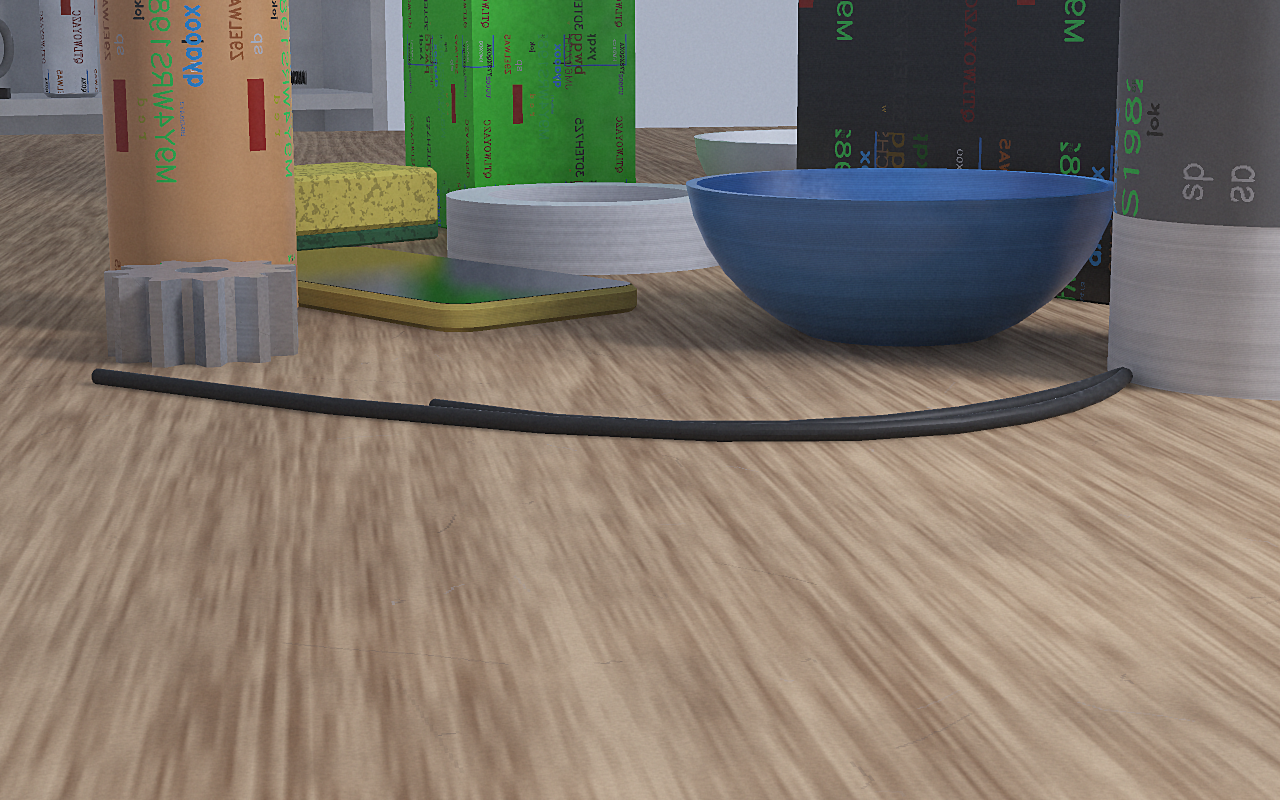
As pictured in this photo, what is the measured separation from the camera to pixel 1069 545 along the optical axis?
13.86 inches

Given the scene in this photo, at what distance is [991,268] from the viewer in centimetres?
53.9

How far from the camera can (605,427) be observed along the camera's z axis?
44.3cm

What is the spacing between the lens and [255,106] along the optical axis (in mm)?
583

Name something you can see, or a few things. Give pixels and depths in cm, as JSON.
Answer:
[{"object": "phone", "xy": [450, 290], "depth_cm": 62.4}, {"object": "bowl", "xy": [901, 247], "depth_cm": 53.2}]

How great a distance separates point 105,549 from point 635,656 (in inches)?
4.26

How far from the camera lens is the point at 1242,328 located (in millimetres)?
485

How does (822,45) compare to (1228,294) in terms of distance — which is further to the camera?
(822,45)

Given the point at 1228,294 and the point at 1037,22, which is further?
the point at 1037,22

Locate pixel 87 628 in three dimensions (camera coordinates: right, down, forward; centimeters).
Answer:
(-8.1, 3.3, 30.6)

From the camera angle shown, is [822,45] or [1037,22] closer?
[1037,22]

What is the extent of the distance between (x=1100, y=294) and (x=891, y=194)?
7.3 cm

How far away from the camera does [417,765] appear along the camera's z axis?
0.249m

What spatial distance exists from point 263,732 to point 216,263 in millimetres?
327

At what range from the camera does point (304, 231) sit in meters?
0.807

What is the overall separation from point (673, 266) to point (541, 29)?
17.2 cm

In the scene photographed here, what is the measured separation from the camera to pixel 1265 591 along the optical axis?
32.3 cm

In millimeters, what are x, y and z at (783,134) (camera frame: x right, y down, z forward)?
(65, -120, 950)
